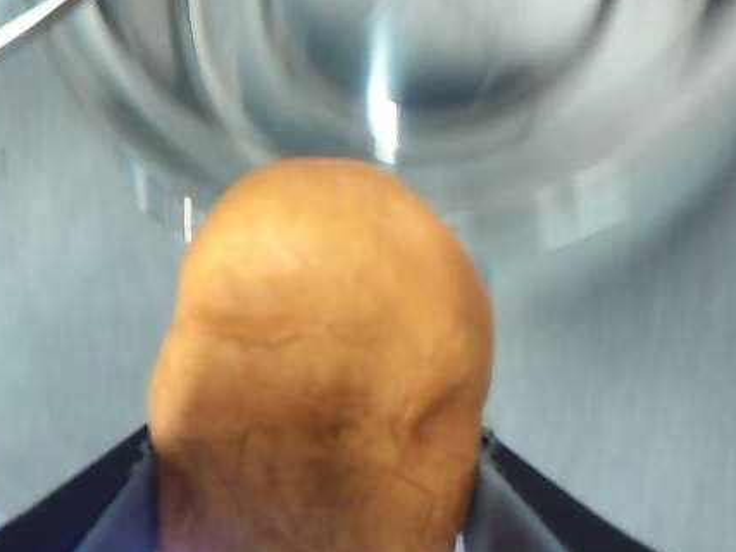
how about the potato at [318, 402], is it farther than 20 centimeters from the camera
No
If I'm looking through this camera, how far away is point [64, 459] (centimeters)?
34.7
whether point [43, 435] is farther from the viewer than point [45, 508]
Yes
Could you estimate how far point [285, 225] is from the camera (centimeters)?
10.7
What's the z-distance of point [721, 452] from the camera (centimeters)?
30.2
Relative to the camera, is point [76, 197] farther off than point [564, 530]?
Yes
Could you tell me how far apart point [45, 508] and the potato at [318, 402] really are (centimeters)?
3.7
